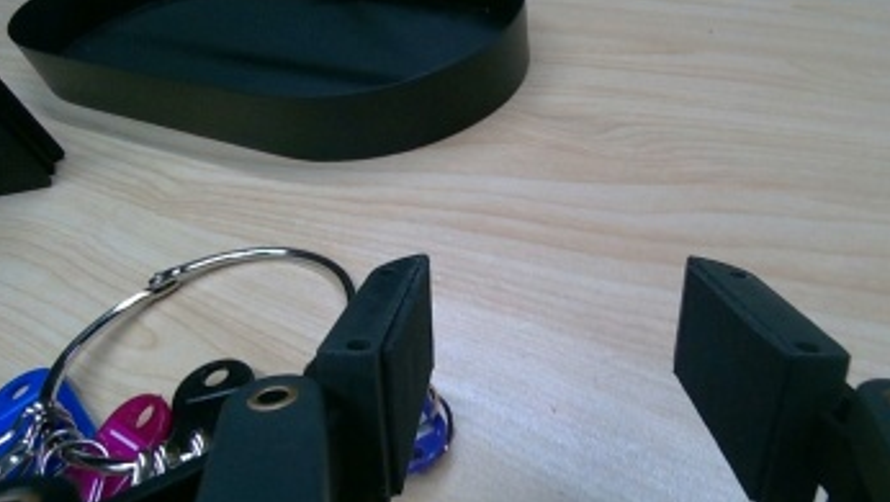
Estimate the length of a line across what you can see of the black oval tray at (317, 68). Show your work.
True span ≈ 24.0 cm
Opposite edges: (34, 65), (526, 65)
Span in the image = 526 − 34 = 492 px
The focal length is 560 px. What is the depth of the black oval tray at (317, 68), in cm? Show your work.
Distance from the camera = focal length × true span ÷ span in the image = 560 × 24.0 ÷ 492 = 27.3 cm
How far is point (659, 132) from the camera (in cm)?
22.7
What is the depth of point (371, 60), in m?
0.29
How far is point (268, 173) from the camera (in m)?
0.23
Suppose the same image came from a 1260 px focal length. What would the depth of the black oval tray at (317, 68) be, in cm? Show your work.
Distance from the camera = focal length × true span ÷ span in the image = 1260 × 24.0 ÷ 492 = 61.5 cm
